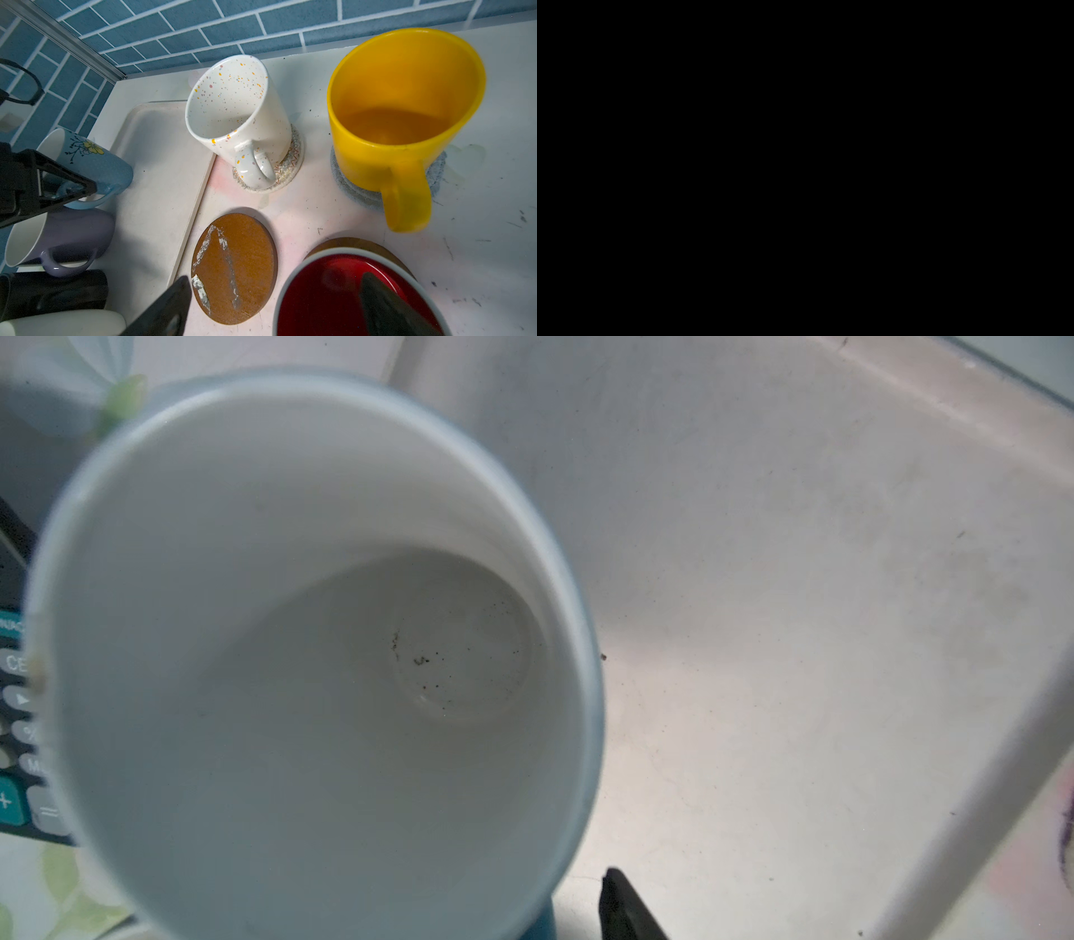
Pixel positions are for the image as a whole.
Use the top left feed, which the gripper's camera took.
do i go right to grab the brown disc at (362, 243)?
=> Yes
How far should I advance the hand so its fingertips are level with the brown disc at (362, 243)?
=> 7.1 centimeters
